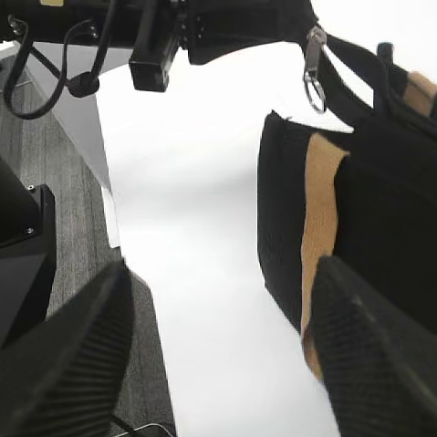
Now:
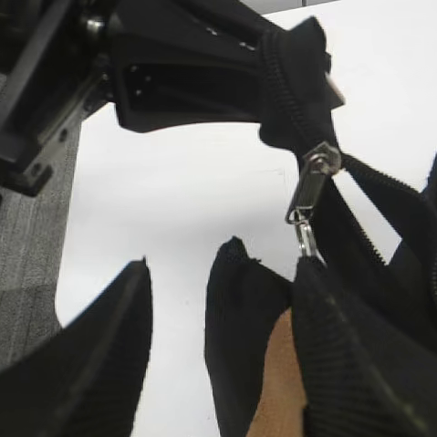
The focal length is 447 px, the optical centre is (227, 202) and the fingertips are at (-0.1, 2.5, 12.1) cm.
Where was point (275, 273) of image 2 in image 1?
[300, 124]
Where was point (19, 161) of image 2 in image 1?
[160, 64]
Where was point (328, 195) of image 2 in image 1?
[323, 61]
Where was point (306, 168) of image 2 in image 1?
[309, 43]
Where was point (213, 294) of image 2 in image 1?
[264, 151]
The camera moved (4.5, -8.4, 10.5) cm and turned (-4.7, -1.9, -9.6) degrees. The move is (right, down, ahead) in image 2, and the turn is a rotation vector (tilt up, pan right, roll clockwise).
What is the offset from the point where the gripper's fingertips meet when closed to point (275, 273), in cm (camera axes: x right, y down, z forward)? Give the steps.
In image 1: (300, 124)
Lens distortion: small
With the camera's turn undone = (300, 124) rotated by (4.7, 1.9, 9.6) degrees = (332, 100)
Shift in y = 100 - 273 = -173 px
Pixels from centre = 100 - 202 = -102 px
Depth = (focal length * move down - pixels from centre * move ahead) / shift = (447 * (-8.4) - (-102) * 10.5) / (-173) = (-3754.8 - (-1071)) / (-173) = -2683.8 / (-173) = 15.5 cm
Right of the camera = (x - centre x) * depth / focal length = (275 - 227) * 15.5 / 447 = 1.7 cm
Down from the camera = (y - centre y) * depth / focal length = (273 - 202) * 15.5 / 447 = 2.5 cm
Offset = (right, down, depth) - fingertips = (1.7, 2.5, 15.5) - (-0.1, 2.5, 12.1) = (1.8, 0.0, 3.4) cm
Between the fingers? no
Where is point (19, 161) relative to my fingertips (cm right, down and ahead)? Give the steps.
In image 1: (160, 64)
Lens distortion: small
With the camera's turn undone = (160, 64) rotated by (4.7, 1.9, 9.6) degrees = (201, 15)
Shift in x = 201 - 19 = 182 px
Pixels from centre = 201 - 227 = -26 px
Depth = (focal length * move right - pixels from centre * move ahead) / shift = (447 * 4.5 - (-26) * 10.5) / 182 = (2011.5 - (-273)) / 182 = 2284.5 / 182 = 12.6 cm
Right of the camera = (x - centre x) * depth / focal length = (19 - 227) * 12.6 / 447 = -5.9 cm
Down from the camera = (y - centre y) * depth / focal length = (161 - 202) * 12.6 / 447 = -1.2 cm
Offset = (right, down, depth) - fingertips = (-5.9, -1.2, 12.6) - (-0.1, 2.5, 12.1) = (-5.8, -3.7, 0.5) cm
Between the fingers? no
